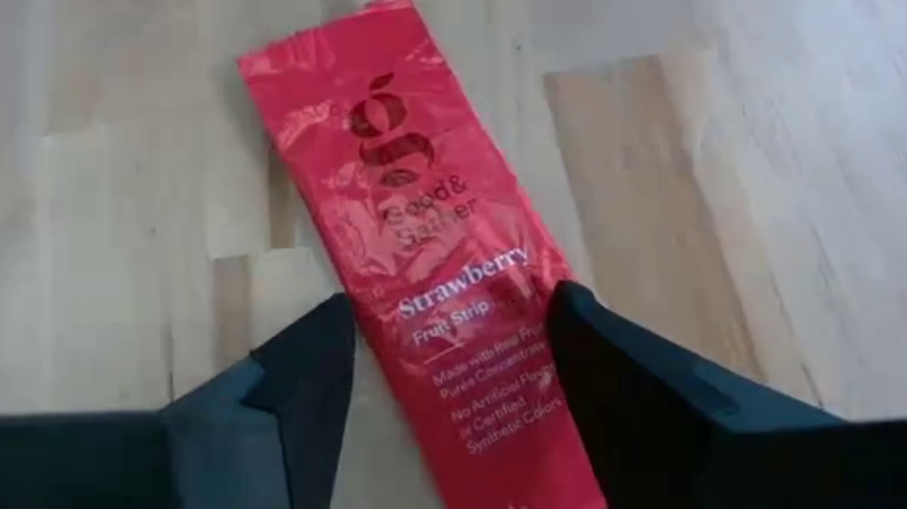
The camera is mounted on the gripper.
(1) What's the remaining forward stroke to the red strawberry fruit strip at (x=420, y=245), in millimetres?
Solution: 10 millimetres.
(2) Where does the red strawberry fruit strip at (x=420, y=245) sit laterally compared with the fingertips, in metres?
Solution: Left by 0.010 metres.
